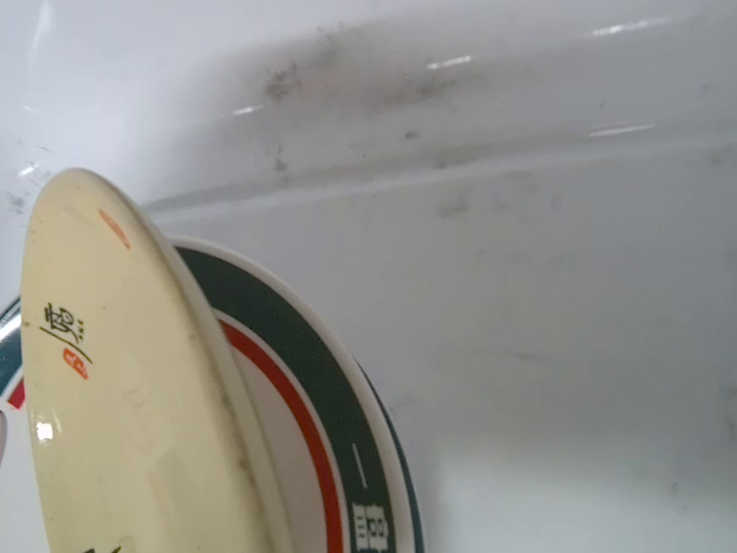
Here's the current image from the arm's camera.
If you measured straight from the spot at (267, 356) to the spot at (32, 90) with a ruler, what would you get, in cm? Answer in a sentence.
The spot at (32, 90) lies at a distance from the spot at (267, 356) of about 12.7 centimeters.
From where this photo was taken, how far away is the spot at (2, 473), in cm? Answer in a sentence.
The spot at (2, 473) has a depth from the camera of 18.1 centimeters.
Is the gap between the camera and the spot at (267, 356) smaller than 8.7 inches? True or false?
True
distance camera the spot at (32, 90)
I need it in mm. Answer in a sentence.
Along the camera's viewing axis, the spot at (32, 90) is 189 millimeters out.
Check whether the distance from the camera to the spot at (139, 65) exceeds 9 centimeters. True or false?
True
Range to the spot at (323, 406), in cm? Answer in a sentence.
From where the picture was taken, the spot at (323, 406) is about 15.4 centimeters away.
